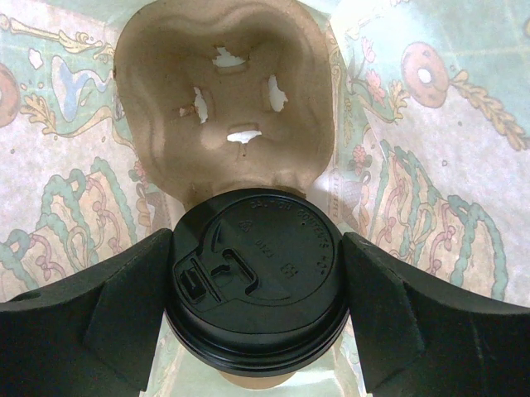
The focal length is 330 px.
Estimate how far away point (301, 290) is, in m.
0.131
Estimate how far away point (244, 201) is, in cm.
16.2
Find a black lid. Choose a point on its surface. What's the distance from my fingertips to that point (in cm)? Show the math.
Where the fingertips would meet: at (256, 238), depth ≈ 14.9 cm
Black lid: at (249, 257), depth ≈ 14.3 cm
Ahead = object depth - fingertip depth = 14.3 - 14.9 = -0.6 cm
Right of the fingertips ≈ -0.3 cm
Down from the fingertips ≈ 0.8 cm
Total distance = √(ahead² + right² + down²) = √((-0.6)² + (-0.3)² + 0.8²) = 1.0 cm
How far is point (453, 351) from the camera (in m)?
0.061
